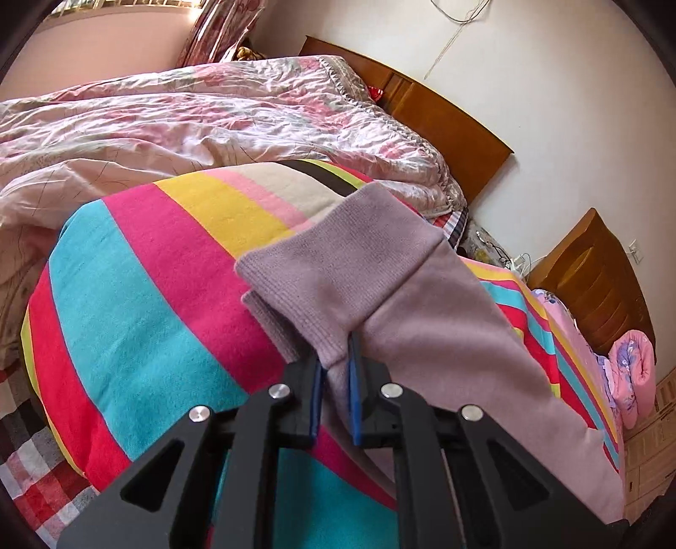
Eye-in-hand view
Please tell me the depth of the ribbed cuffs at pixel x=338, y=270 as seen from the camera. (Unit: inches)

5.3 inches

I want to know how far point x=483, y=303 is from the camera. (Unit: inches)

6.7 inches

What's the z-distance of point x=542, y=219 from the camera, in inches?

45.9 inches

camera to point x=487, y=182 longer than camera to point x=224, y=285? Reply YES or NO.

YES

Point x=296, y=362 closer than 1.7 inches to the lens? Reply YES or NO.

NO

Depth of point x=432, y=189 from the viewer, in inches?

40.1 inches

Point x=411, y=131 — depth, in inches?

47.3 inches

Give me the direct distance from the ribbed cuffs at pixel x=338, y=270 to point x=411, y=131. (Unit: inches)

54.4 inches

